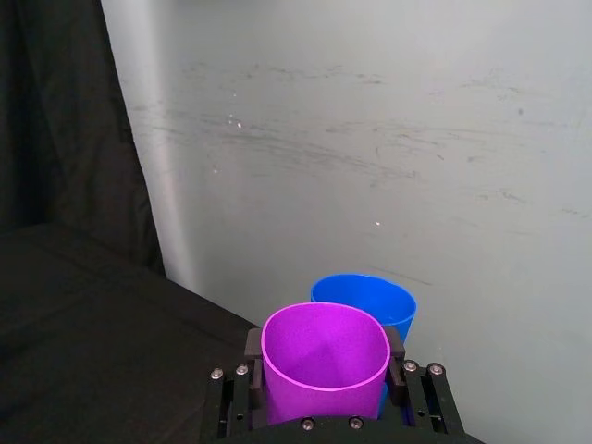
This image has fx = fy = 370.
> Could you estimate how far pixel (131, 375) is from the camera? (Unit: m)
Its depth is about 0.386 m.
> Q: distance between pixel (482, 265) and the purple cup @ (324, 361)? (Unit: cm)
About 47.9 cm apart.
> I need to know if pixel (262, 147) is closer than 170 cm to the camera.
Yes
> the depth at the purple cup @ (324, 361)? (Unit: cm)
Its depth is about 17.0 cm.
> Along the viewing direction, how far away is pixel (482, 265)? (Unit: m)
Its depth is about 0.561 m.
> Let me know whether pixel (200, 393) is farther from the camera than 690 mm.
No
